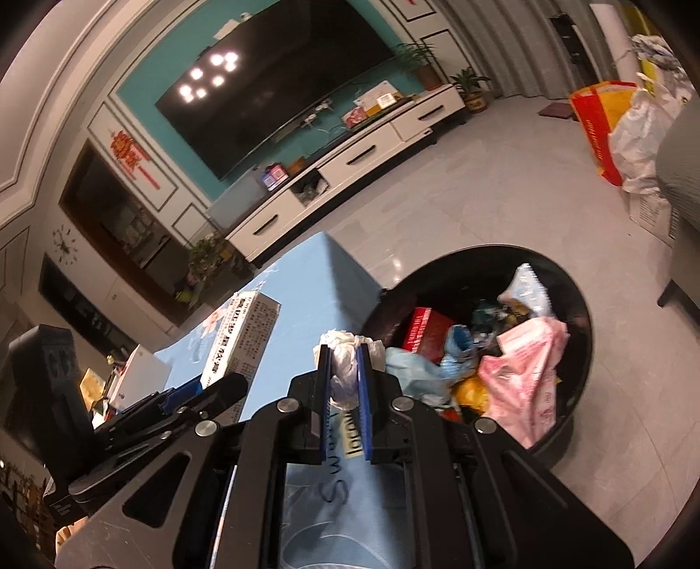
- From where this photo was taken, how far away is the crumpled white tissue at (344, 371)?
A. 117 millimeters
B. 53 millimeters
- A
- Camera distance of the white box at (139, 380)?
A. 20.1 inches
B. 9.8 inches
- A
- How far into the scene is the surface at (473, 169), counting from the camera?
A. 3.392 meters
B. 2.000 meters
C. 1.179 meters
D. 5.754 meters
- C
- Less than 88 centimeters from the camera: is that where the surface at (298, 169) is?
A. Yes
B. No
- B
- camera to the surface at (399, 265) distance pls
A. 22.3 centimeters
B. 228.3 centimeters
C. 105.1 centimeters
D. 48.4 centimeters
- C
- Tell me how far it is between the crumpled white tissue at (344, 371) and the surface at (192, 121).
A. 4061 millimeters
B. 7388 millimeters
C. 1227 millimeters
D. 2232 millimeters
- D
